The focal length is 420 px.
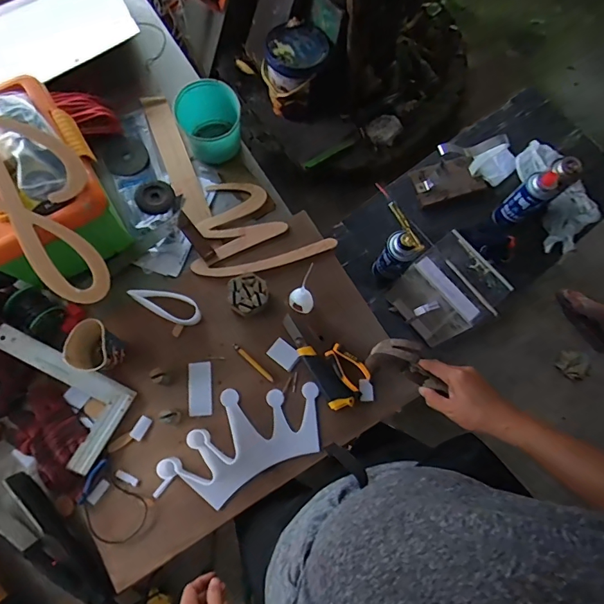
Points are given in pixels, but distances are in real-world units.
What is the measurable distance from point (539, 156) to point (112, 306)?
1.047m

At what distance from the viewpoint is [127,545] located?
67.9 centimetres

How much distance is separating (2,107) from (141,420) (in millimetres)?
540

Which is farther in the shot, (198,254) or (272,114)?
(272,114)

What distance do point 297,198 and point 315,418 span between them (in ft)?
3.605

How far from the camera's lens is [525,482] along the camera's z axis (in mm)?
587

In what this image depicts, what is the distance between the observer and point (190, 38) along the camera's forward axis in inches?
64.36

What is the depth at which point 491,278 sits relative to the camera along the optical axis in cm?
80.2

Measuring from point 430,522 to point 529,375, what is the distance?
1339mm

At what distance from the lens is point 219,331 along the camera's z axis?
780 millimetres

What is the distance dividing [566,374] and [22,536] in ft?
5.576

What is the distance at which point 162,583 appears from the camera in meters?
1.264

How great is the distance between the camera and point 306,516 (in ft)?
1.965

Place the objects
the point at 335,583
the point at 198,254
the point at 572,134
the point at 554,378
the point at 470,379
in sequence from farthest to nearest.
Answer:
the point at 554,378, the point at 572,134, the point at 198,254, the point at 470,379, the point at 335,583

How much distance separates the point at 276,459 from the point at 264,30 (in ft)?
5.003

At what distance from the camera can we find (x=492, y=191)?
1087mm

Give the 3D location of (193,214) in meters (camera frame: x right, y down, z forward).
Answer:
(-0.215, -0.174, 0.844)

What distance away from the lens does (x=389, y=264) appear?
89.9cm

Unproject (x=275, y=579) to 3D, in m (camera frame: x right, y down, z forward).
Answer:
(-0.035, 0.370, 0.566)

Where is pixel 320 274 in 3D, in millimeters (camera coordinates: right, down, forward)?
(36, -52, 805)

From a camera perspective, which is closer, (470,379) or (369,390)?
(470,379)

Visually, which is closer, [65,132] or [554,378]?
[65,132]

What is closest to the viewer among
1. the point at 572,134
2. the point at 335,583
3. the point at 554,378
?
the point at 335,583
